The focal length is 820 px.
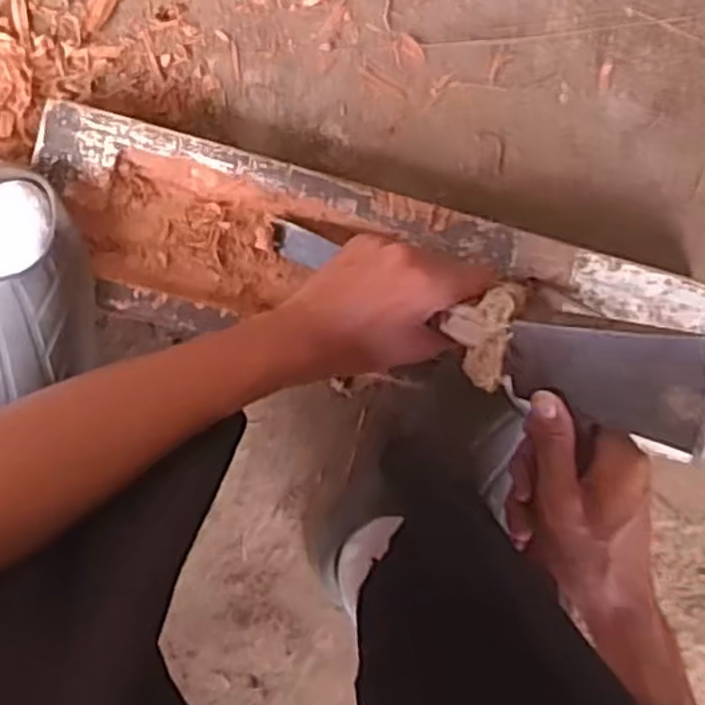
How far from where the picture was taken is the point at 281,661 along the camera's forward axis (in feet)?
2.350

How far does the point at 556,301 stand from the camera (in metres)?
0.627

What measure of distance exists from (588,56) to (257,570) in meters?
0.495

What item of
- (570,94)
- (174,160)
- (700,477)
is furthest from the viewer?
(700,477)

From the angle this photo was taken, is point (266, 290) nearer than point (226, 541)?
Yes

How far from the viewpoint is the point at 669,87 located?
2.210ft

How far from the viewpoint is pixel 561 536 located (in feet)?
1.627

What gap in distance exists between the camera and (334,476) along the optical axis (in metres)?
0.686

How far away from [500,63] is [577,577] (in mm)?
375

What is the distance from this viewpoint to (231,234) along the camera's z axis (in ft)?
1.941

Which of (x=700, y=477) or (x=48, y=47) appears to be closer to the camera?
(x=48, y=47)

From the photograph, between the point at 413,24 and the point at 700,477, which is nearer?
the point at 413,24

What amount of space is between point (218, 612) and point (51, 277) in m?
0.322

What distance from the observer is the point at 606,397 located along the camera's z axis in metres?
0.489

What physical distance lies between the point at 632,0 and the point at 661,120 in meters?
0.103

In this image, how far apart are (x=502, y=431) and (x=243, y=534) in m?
0.240

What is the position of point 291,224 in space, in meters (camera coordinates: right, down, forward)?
(-0.045, -0.093, 0.580)

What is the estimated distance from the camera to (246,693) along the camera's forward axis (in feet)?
2.337

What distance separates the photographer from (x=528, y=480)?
0.522 m

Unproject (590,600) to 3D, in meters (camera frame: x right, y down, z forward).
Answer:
(0.128, 0.130, 0.494)

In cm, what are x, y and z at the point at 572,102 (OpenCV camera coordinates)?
(17.6, -20.4, 65.3)

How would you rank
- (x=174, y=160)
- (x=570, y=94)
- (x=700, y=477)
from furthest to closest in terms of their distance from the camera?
(x=700, y=477) → (x=570, y=94) → (x=174, y=160)

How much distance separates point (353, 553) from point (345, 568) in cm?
1.8
